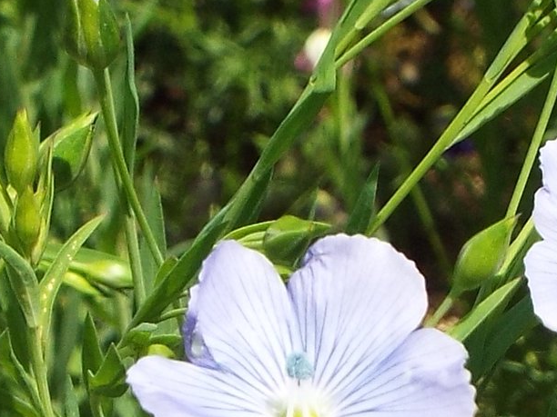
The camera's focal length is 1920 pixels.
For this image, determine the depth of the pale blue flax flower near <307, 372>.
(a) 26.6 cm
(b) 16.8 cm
b
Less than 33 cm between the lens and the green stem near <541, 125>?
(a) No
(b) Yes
b
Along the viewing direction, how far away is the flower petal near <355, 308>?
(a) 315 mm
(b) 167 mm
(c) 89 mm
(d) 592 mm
b
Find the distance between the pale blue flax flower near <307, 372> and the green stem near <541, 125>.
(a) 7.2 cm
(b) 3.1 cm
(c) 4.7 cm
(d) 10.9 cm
b
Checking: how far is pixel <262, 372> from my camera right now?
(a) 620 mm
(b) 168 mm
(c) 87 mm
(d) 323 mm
b
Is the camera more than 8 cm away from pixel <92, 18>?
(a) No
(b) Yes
b
